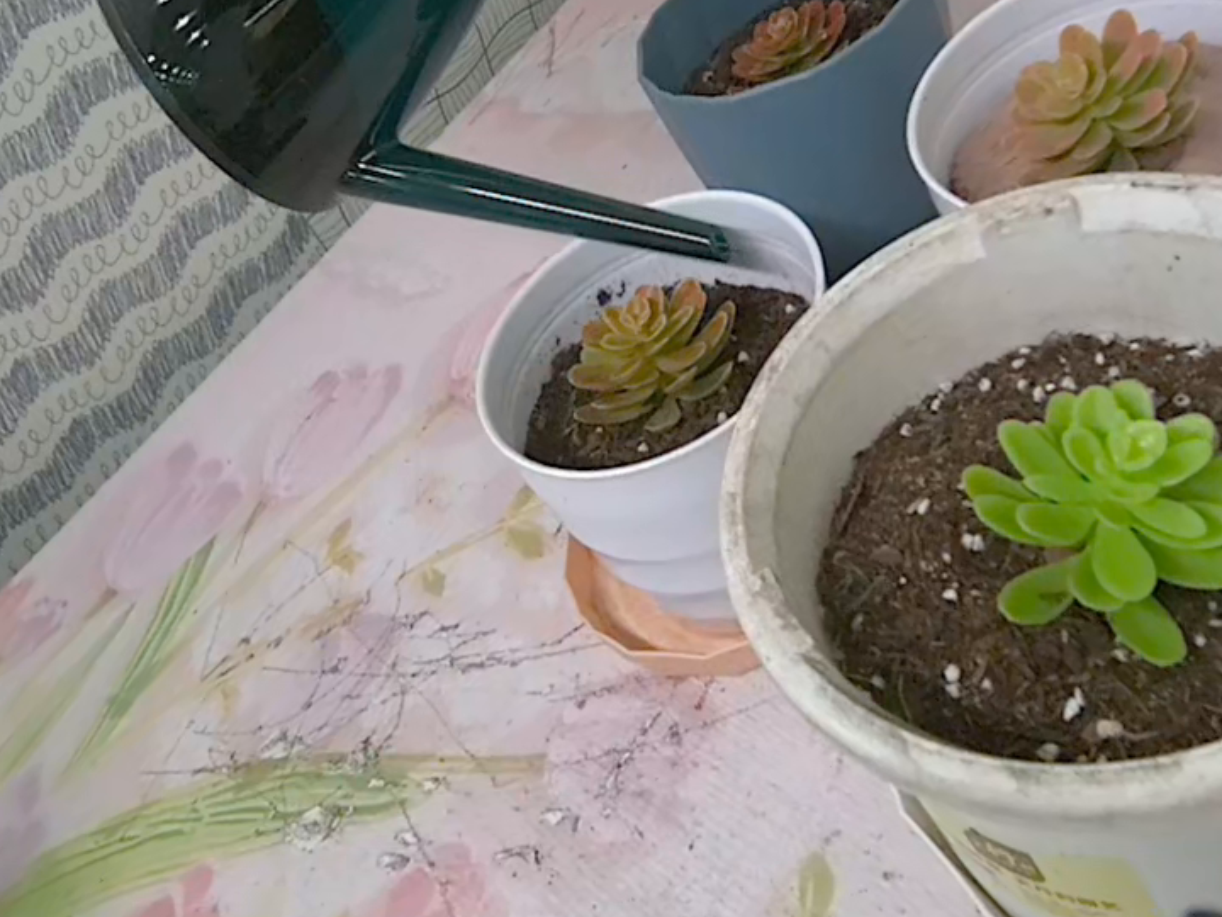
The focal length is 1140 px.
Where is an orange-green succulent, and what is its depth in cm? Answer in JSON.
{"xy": [654, 347], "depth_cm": 40.7}
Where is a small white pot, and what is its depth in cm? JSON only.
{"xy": [642, 510], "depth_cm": 37.0}
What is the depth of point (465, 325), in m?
0.676
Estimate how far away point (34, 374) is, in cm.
75.5
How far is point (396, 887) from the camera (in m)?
0.437
